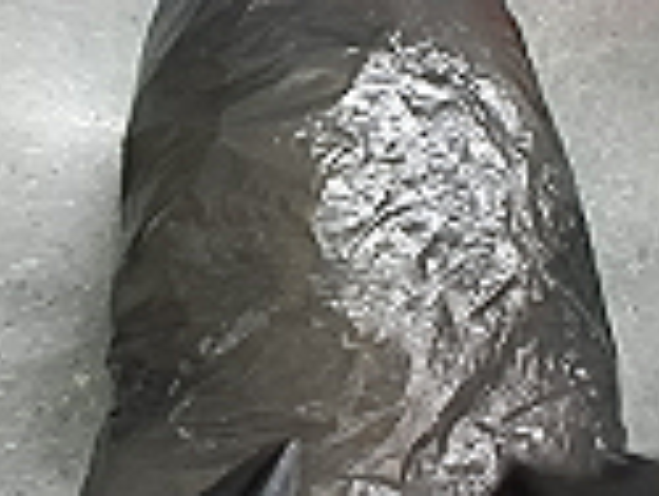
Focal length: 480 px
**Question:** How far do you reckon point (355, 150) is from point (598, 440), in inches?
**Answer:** ~6.7 inches

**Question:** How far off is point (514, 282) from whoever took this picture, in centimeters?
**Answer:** It's 19.9 centimeters away.

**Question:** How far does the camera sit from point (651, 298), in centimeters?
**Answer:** The depth is 62.6 centimeters.

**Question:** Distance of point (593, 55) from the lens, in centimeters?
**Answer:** 64.4 centimeters, roughly.

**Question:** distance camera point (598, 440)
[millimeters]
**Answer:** I'd estimate 210 millimeters.

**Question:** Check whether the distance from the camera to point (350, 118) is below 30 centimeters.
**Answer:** Yep

